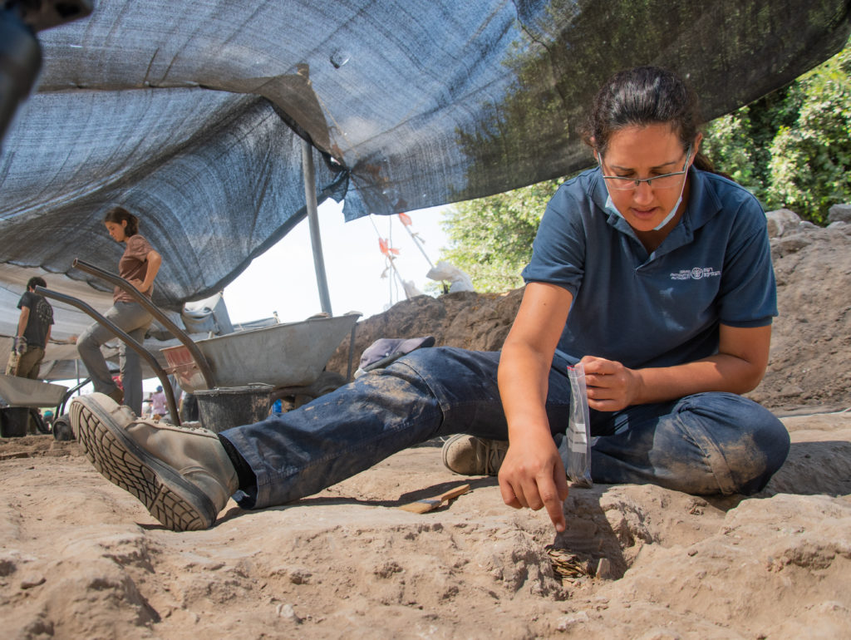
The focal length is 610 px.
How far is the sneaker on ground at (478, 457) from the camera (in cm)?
192.2
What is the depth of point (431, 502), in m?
1.591
